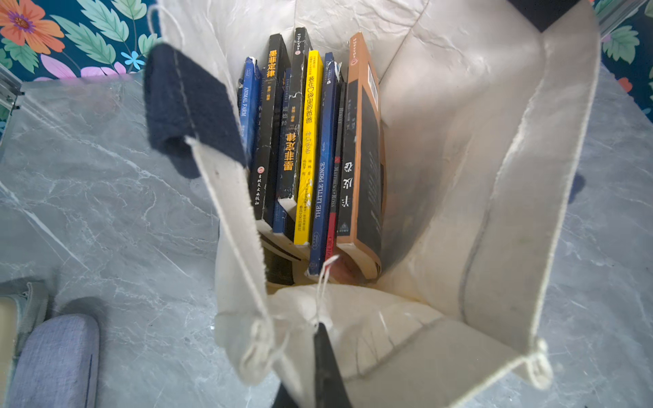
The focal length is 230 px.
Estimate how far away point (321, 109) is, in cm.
21.4
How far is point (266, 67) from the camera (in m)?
0.223
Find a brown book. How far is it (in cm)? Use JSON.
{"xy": [364, 152], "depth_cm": 19.8}
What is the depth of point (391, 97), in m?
0.278
